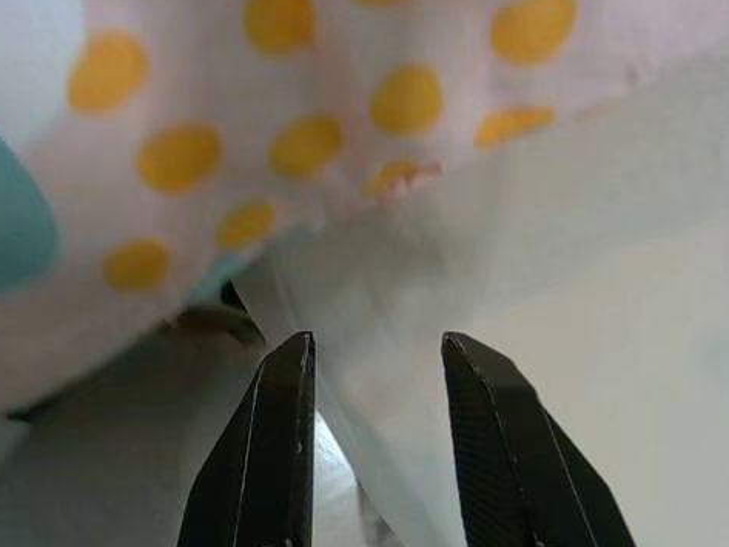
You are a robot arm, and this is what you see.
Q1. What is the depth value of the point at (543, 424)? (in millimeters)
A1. 84 millimeters.

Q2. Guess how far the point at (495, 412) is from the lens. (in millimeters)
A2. 86 millimeters.

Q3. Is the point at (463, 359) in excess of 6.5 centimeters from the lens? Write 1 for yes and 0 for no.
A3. 1

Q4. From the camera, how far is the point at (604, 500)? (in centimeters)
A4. 7.6 centimeters.

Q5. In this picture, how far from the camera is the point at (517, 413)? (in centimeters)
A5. 8.5 centimeters.

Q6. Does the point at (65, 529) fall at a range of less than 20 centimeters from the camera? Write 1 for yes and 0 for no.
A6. 1

